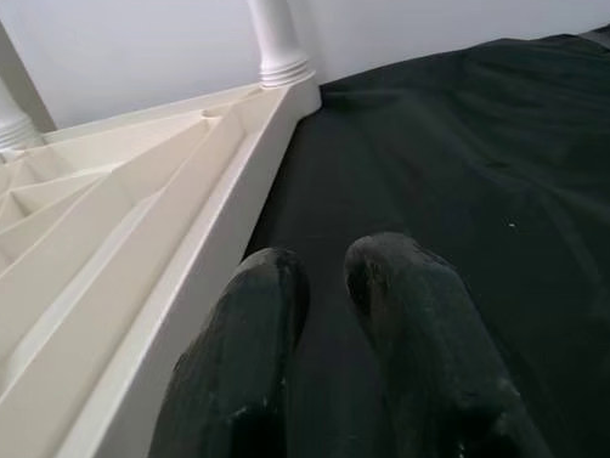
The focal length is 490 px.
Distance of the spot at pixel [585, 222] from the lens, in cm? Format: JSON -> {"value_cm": 22.8}
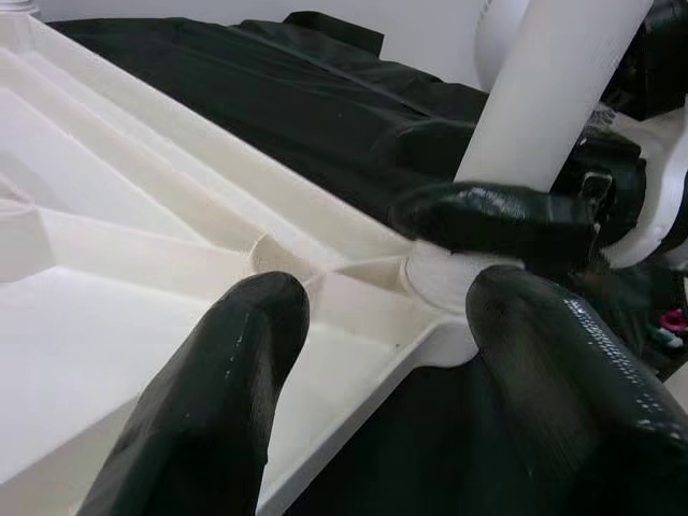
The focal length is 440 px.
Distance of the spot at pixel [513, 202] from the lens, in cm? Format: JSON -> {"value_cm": 14.8}
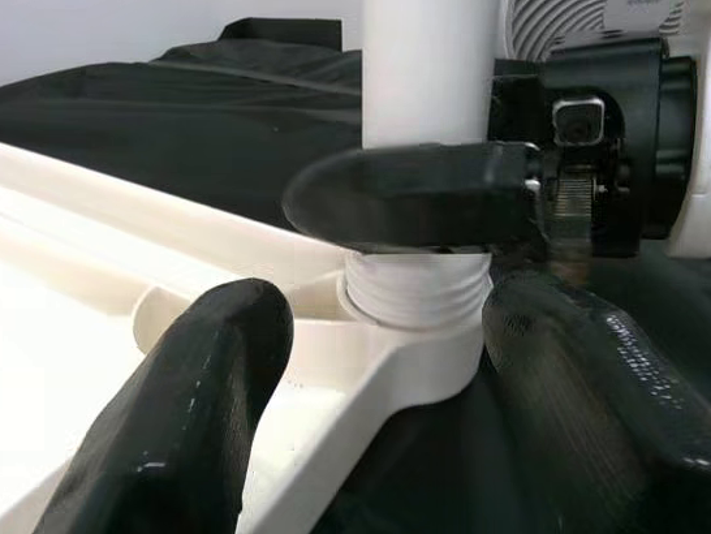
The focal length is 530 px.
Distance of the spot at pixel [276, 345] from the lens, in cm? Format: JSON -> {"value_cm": 9.4}
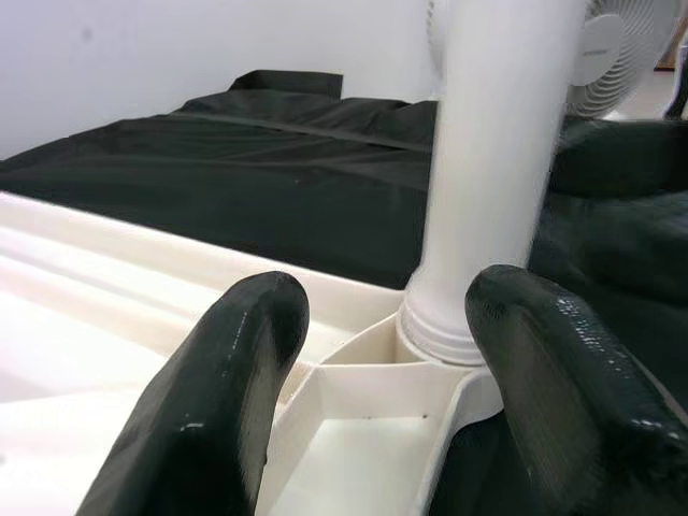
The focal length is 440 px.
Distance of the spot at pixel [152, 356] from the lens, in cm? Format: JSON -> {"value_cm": 19.3}
